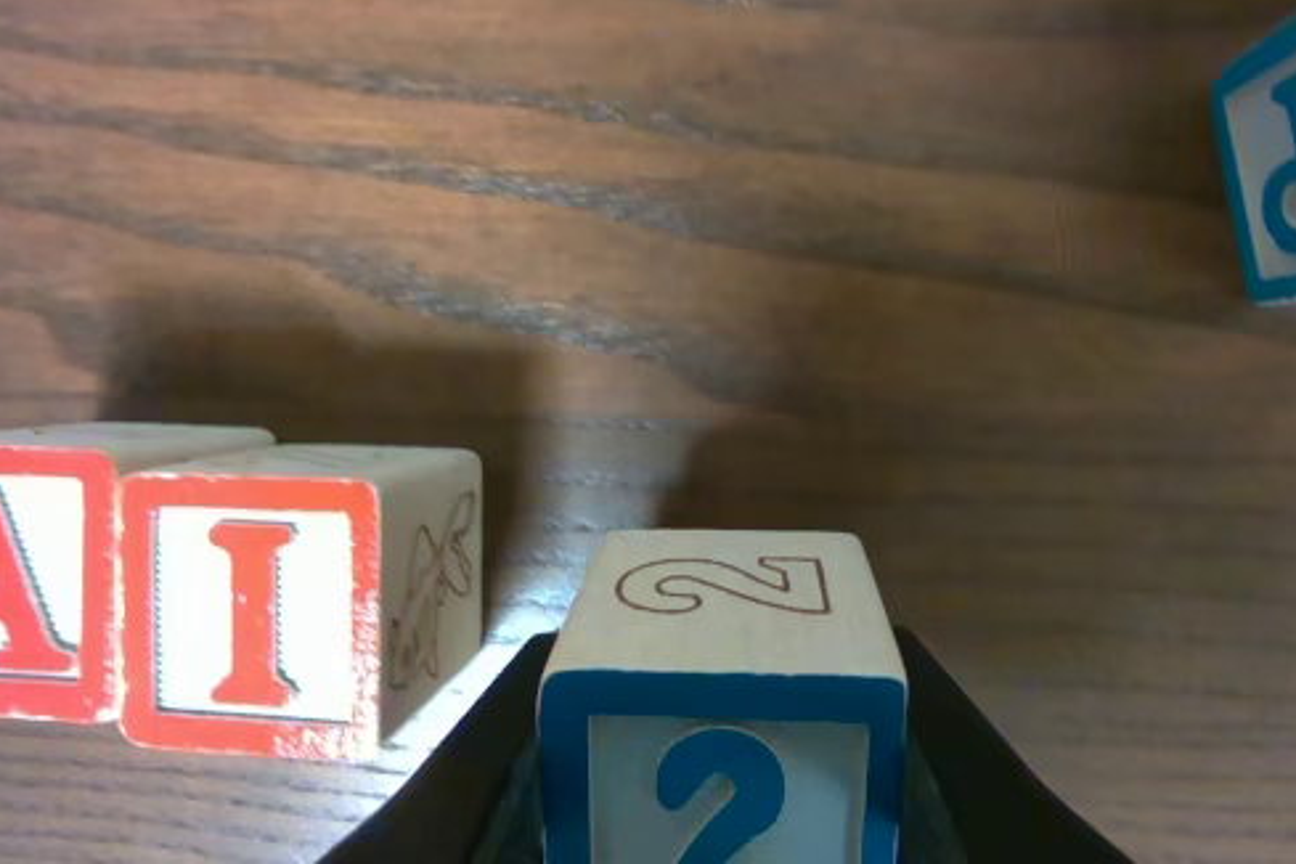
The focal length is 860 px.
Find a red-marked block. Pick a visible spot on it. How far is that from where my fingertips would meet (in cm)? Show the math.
Where the fingertips would meet: at (703, 699), depth ≈ 9.5 cm
Red-marked block: at (303, 547), depth ≈ 8.8 cm
Ahead = object depth − fingertip depth = 8.8 − 9.5 = -0.7 cm
Right of the fingertips ≈ -4.1 cm
Down from the fingertips ≈ -1.8 cm
Distance = √(ahead² + right² + down²) = √((-0.7)² + (-4.1)² + (-1.8)²) = 4.5 cm
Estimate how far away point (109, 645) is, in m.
0.09
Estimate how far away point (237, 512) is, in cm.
8.9
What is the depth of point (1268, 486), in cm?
10.8
